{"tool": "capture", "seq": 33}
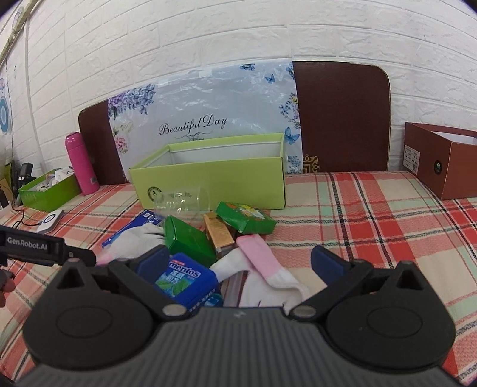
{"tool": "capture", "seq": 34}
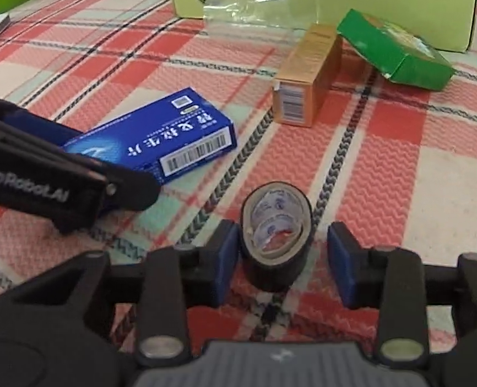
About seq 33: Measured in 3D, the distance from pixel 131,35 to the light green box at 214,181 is 48 cm.
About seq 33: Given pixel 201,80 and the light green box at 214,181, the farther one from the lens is pixel 201,80.
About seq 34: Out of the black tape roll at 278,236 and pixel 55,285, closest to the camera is pixel 55,285.
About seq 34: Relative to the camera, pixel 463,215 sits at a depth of 18 cm.
